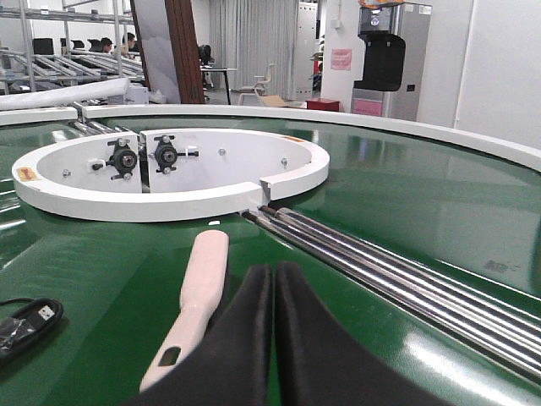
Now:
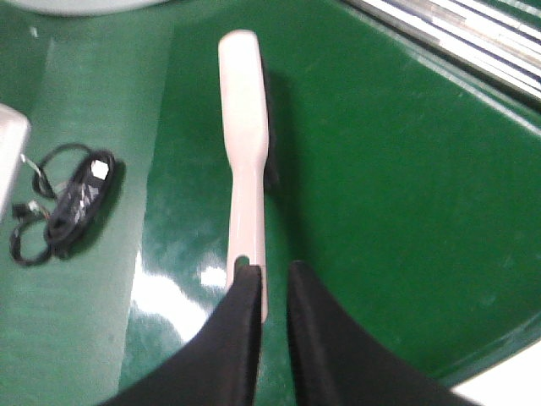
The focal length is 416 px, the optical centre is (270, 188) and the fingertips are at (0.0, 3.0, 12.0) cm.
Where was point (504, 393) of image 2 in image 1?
out of view
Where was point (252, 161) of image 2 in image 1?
[203, 302]
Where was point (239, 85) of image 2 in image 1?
[206, 256]
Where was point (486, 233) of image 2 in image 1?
out of view
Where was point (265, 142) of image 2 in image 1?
[218, 293]
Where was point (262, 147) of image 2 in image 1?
[215, 295]
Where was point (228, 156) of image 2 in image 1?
[181, 299]
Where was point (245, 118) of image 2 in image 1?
[205, 277]
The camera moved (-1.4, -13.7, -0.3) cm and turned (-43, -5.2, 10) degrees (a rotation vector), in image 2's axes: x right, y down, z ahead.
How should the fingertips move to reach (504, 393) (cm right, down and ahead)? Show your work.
Same point in image 1: out of view, so can't triangulate
Depth by eye ≈ 25.9 cm
Right of the camera ≈ 14.4 cm
Down from the camera ≈ 12.7 cm
Offset = (right, down, depth) − fingertips = (14.4, 12.7, 25.9) − (0.0, 3.0, 12.0) = (14.4, 9.7, 13.9) cm
Between the fingers? no
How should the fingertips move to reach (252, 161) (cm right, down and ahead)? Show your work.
Same point in image 1: (203, 302)
Lens distortion: small
With the camera's turn undone = (203, 302) rotated by (43, 5.2, -10) degrees = (232, -20)
Shift in y = -20 − 161 = -181 px
Pixels from centre = -20 − 188 = -208 px
Depth = (focal length × move down − pixels from centre × move ahead) / shift = (416 × (-13.7) − (-208) × (-0.3)) / (-181) = (-5699.2 − 62.4) / (-181) = -5761.6 / (-181) = 31.8 cm
Right of the camera = (x − centre x) × depth / focal length = (252 − 270) × 31.8 / 416 = -1.4 cm
Down from the camera = (y − centre y) × depth / focal length = (161 − 188) × 31.8 / 416 = -2.1 cm
Offset = (right, down, depth) − fingertips = (-1.4, -2.1, 31.8) − (0.0, 3.0, 12.0) = (-1.4, -5.1, 19.8) cm
Between the fingers? no
